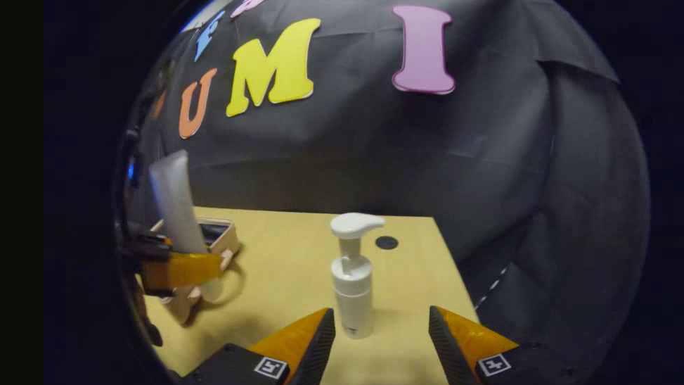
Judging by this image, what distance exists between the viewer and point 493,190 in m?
0.640

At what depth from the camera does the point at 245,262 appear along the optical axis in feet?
1.580

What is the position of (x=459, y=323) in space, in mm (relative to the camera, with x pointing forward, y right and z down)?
(91, 61, 77)

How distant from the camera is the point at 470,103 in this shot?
553mm

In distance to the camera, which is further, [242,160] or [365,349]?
[242,160]

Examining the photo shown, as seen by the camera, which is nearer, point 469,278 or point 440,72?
point 440,72

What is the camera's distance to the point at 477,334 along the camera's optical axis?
2.99 inches

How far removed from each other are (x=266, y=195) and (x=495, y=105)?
802mm

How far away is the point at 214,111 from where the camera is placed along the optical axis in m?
0.702

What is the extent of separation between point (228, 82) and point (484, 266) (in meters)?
1.261

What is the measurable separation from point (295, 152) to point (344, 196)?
21.7 cm

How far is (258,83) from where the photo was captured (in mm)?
633

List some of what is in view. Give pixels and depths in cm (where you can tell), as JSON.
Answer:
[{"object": "tube", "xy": [177, 208]}, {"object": "suitcase", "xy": [226, 240], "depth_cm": 46.6}]

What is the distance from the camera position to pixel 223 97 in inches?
26.80

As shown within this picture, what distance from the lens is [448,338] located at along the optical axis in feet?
0.260

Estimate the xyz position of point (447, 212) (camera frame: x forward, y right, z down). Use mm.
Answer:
(692, 341, 64)

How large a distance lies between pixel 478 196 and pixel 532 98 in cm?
44.7

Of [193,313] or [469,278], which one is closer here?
[193,313]
